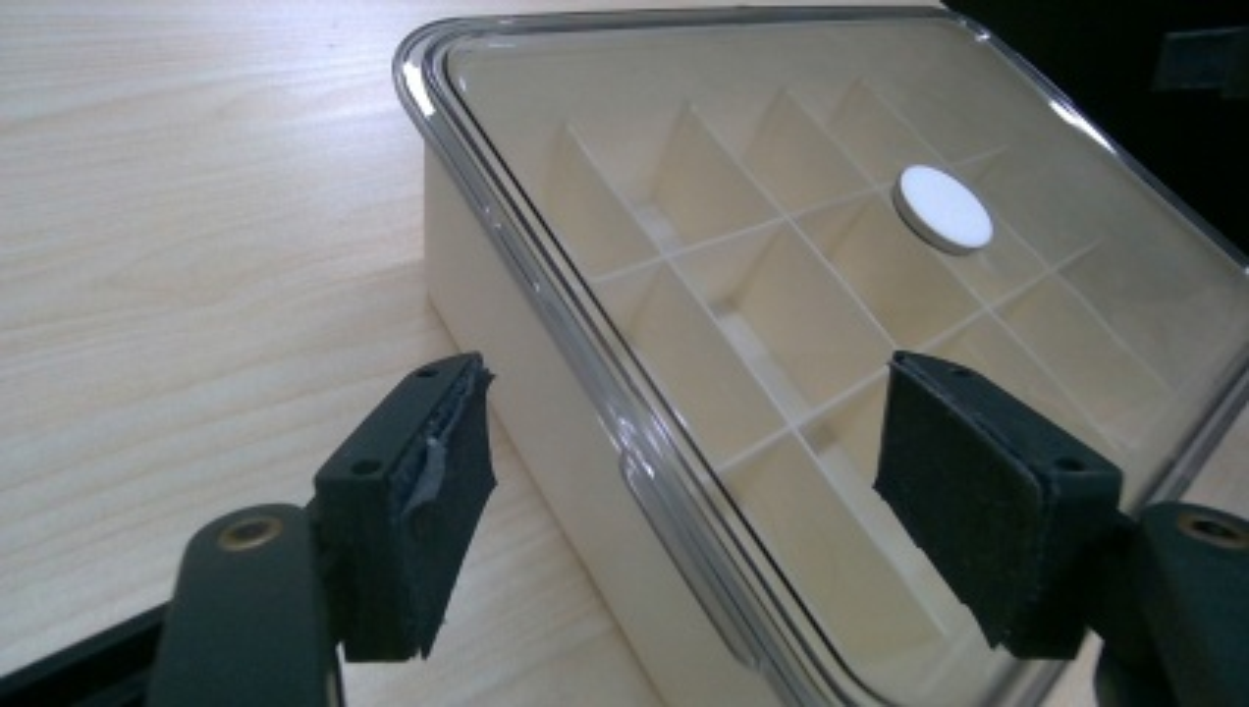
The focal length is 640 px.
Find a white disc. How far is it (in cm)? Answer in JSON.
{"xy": [944, 207], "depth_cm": 20.7}
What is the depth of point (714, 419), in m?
0.203
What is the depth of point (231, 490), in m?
0.170
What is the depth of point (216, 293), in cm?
19.8
